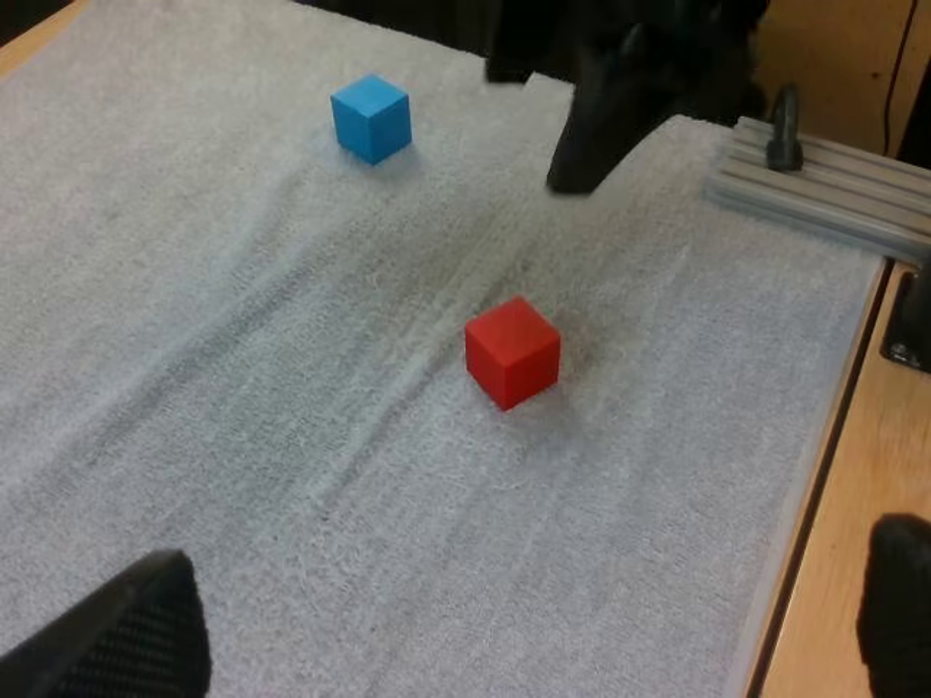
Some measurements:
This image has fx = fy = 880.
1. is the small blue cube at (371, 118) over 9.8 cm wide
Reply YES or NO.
NO
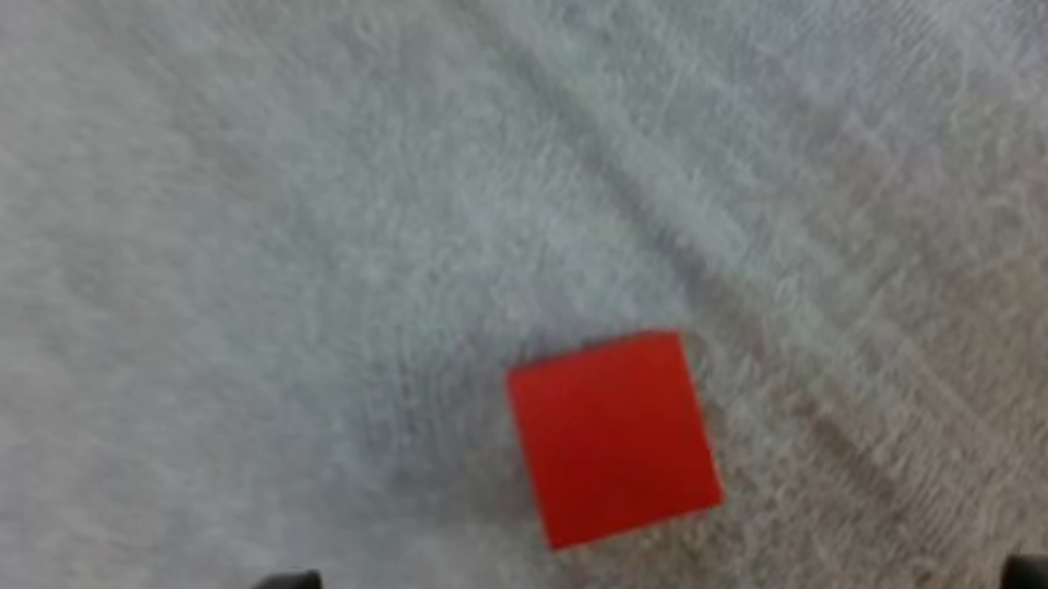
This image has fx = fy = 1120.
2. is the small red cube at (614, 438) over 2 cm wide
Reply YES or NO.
YES
